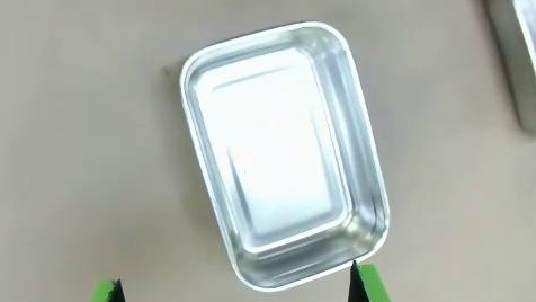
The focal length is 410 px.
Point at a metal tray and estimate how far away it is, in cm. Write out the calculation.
Position in the image: (273, 98)
Endpoints: (254, 34), (322, 275)
Apparent size = √((322 - 254)² + (275 - 34)²) = 250 px
True size ≈ 18.8 cm
Distance from the camera = focal length · true size / apparent size = 410 · 18.8 / 250 = 30.8 cm
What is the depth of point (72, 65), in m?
0.315
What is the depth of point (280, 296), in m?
0.356
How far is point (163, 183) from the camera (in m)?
0.333
